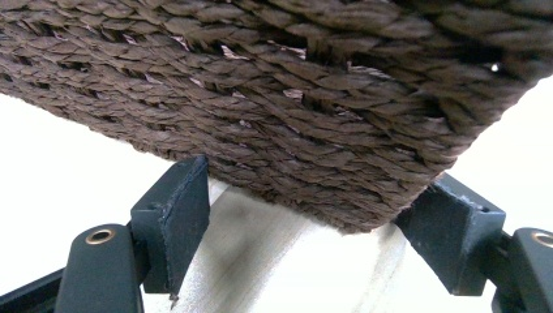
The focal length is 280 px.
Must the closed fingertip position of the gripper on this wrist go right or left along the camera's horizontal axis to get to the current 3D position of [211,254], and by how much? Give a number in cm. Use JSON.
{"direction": "left", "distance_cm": 3.3}

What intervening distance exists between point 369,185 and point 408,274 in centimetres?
5.0

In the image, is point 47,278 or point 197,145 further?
point 197,145

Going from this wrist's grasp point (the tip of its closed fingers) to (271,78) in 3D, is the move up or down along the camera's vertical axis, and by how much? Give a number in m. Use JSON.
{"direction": "up", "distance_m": 0.023}

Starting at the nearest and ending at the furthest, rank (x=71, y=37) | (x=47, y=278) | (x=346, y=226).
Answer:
(x=47, y=278)
(x=71, y=37)
(x=346, y=226)

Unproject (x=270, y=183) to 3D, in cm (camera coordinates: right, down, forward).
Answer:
(-0.1, 0.9, 9.3)

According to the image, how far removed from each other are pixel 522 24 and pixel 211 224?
0.323 feet

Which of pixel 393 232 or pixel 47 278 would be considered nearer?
pixel 47 278

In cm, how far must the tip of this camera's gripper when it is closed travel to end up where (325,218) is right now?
2.0

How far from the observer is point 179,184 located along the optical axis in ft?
0.23

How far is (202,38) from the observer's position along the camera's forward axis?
5.5cm

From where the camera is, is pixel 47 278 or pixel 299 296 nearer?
pixel 47 278

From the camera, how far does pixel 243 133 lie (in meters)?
0.08

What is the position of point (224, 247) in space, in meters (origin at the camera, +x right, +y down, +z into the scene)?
(-0.018, 0.033, 0.102)

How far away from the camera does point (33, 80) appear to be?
0.351ft

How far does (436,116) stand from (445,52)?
0.01 metres

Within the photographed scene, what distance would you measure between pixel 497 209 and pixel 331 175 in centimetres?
3.7

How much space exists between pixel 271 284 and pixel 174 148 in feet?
0.19

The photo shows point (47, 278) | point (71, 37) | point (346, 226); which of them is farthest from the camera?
point (346, 226)

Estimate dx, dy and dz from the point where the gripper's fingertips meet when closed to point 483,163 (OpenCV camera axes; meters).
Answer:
(0.077, -0.003, 0.006)

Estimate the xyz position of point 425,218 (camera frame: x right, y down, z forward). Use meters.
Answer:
(0.040, 0.017, 0.074)

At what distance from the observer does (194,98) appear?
0.245 ft

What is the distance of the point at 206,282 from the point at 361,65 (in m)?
0.08

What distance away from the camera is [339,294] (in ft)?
0.31

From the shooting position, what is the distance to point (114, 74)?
83 millimetres

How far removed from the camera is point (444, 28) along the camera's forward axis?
3.7 centimetres

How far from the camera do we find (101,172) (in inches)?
4.59
